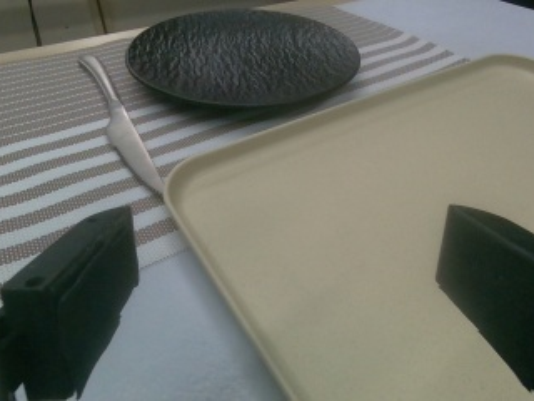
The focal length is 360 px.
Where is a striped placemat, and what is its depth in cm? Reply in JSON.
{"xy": [47, 172], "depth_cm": 23.5}
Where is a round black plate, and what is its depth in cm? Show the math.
Pixel: (232, 57)
Endpoints: (127, 58), (359, 58)
Apparent span = 359 - 127 = 232 px
Real span ≈ 20.3 cm
Distance from the camera = focal length × real span / apparent span = 360 × 20.3 / 232 = 31.5 cm
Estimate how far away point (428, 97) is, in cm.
31.0
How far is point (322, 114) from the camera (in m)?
0.27
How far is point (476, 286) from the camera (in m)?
0.08
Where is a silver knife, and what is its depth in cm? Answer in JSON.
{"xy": [125, 139], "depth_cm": 26.3}
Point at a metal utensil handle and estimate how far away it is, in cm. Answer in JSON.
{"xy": [90, 62], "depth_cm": 34.3}
